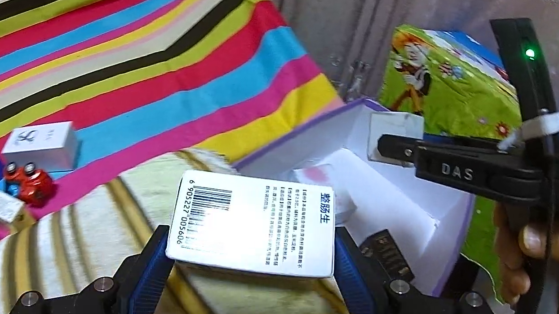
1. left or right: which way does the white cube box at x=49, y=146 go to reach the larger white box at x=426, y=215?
right
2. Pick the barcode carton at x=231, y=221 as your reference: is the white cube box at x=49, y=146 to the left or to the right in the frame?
left
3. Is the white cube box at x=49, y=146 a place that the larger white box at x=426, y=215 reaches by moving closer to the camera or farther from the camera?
closer
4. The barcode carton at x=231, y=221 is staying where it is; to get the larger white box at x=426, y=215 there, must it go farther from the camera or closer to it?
closer
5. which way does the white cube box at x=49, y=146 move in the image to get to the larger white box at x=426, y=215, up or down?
down
